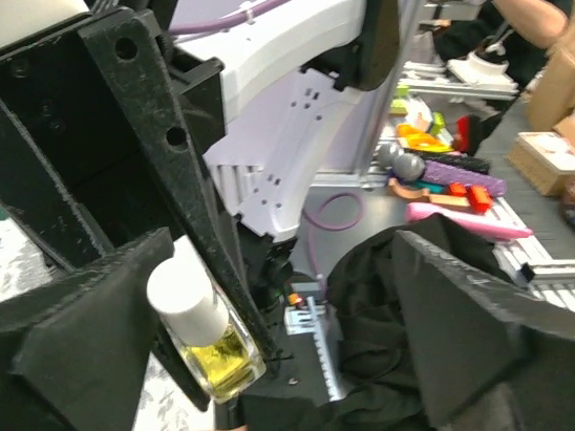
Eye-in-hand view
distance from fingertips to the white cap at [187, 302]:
4.4 centimetres
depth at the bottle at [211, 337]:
13.1 centimetres
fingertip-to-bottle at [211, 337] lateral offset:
left 1.9 centimetres
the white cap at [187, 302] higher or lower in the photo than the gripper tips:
lower
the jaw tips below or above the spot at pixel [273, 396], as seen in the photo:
above
